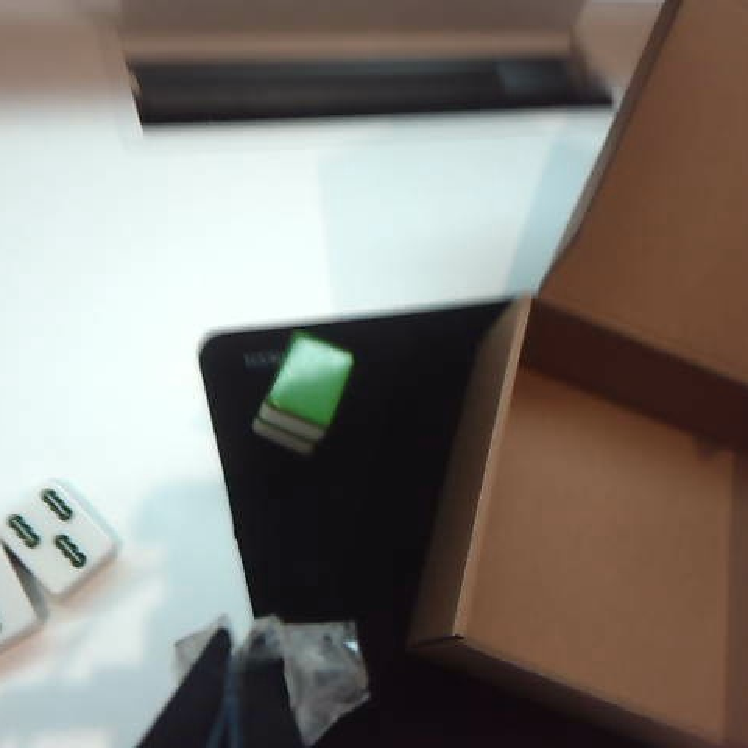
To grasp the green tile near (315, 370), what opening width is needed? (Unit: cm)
~3.2 cm
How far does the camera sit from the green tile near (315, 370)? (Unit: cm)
~34.5 cm
